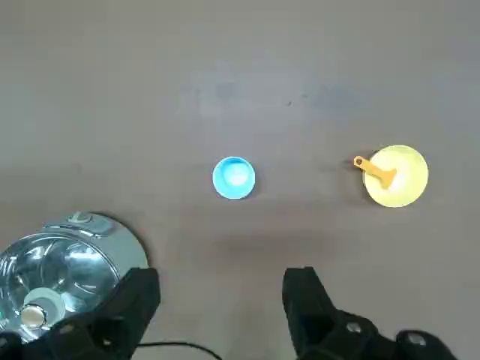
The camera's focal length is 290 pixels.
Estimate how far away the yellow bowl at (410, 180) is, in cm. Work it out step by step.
Actual size ≈ 12.1 cm
Edges: (382, 205), (410, 147)
Size in the image = sqrt((410 - 382)^2 + (205 - 147)^2) = 64 px
Depth = focal length * actual size / size in the image = 290 * 12.1 / 64 = 54.8 cm
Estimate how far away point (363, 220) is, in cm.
60.4
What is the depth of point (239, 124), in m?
0.587
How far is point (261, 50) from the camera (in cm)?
56.7
